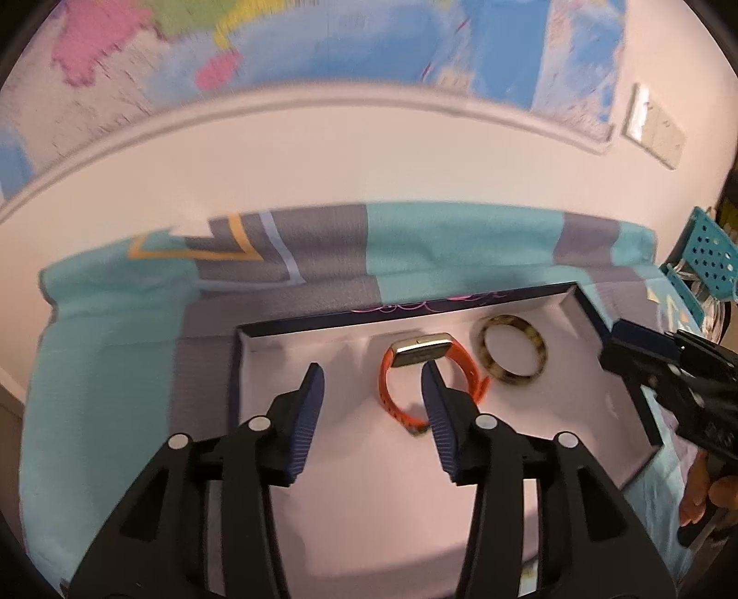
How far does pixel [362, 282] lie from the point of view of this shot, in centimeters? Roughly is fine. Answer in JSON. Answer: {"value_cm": 23}
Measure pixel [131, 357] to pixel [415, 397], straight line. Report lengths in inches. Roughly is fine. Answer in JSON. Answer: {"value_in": 9}
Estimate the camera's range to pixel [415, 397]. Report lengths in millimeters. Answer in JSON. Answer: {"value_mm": 175}
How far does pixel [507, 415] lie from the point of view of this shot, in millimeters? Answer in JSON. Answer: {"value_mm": 167}
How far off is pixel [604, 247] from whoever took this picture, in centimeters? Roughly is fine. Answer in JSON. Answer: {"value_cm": 34}
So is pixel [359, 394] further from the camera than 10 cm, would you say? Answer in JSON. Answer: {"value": true}
